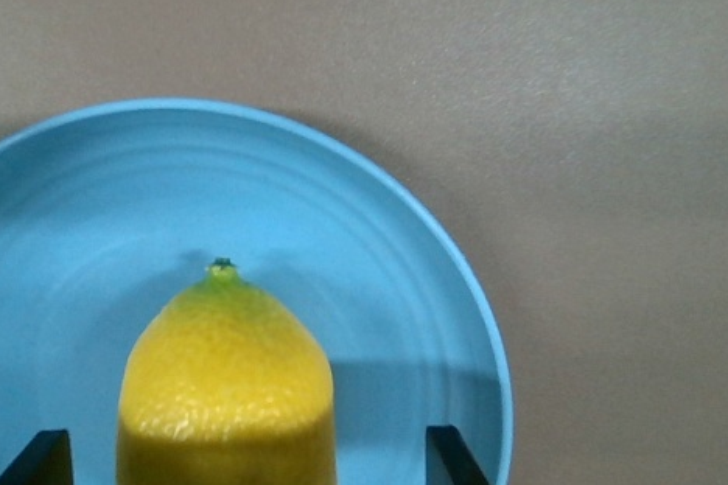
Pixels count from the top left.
> Using clock directions with 12 straight ahead, is the lemon nearer 9 o'clock or 3 o'clock for someone behind the camera facing the same way?
9 o'clock.
> With sorted(objs, key=lambda o: o.x), would the lemon appear after or before a detection at the image's centre column?
Before.
